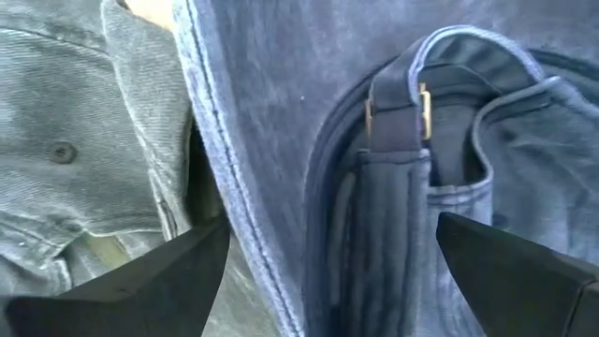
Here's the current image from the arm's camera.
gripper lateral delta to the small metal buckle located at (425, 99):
Right: 1 in.
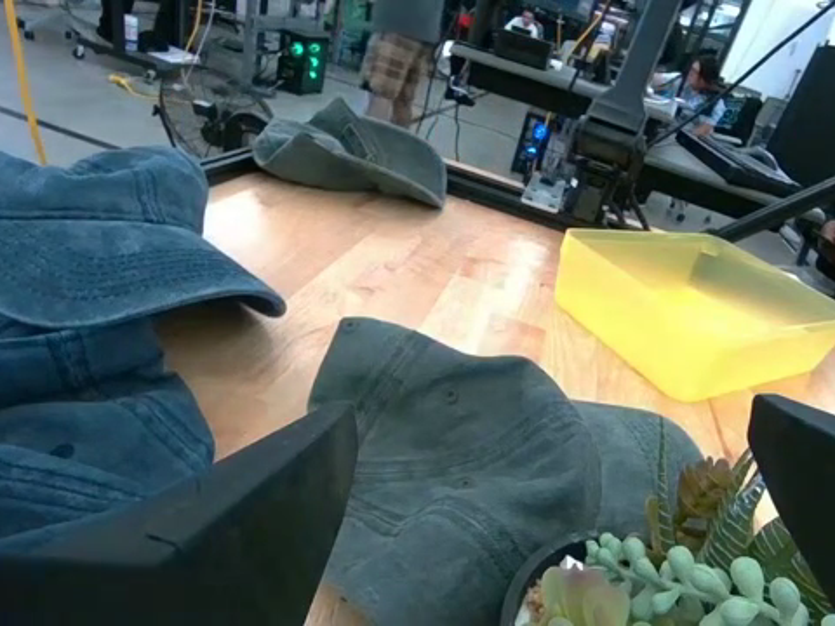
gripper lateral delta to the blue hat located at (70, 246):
Left: 8 in.
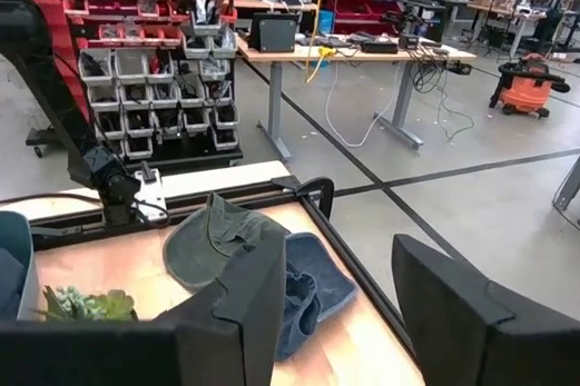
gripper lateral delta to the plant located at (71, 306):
Left: 11 in.
